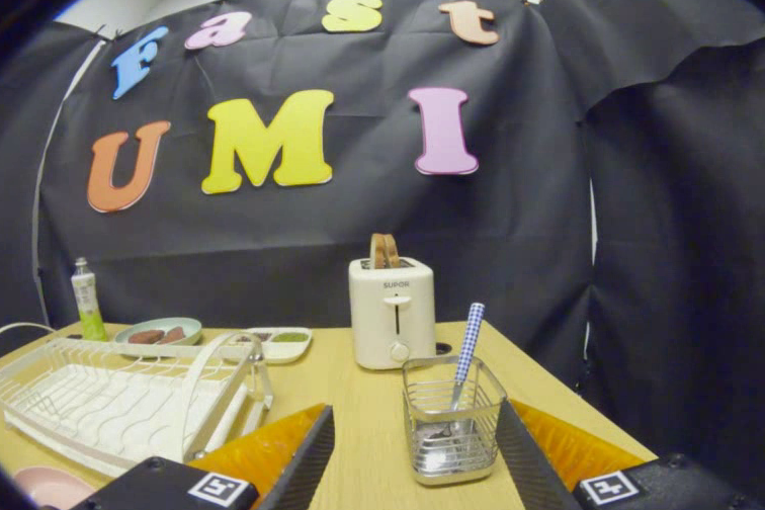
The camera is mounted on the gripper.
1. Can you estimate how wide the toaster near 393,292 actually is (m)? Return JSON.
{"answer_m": 0.118}
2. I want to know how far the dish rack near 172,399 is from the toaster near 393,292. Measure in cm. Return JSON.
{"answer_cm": 35.5}
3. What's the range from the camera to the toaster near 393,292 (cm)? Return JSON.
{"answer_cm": 44.1}
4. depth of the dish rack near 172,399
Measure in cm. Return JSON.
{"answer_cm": 30.5}
